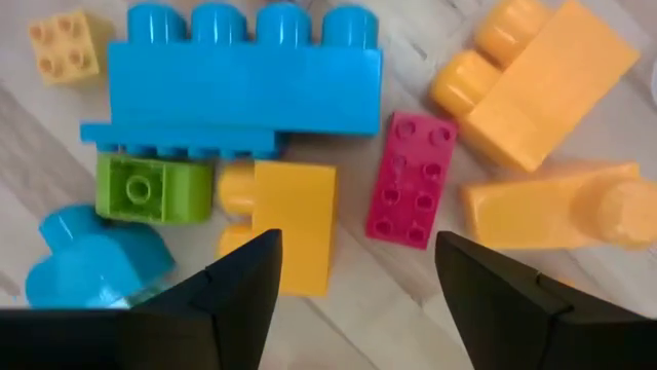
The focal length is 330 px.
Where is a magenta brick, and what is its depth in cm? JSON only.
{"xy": [411, 180], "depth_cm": 16.0}
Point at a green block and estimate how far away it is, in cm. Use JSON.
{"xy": [144, 190], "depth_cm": 17.7}
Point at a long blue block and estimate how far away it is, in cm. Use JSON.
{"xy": [246, 76], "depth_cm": 15.1}
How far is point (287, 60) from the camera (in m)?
0.15
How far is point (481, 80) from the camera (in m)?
0.14
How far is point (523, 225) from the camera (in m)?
0.15
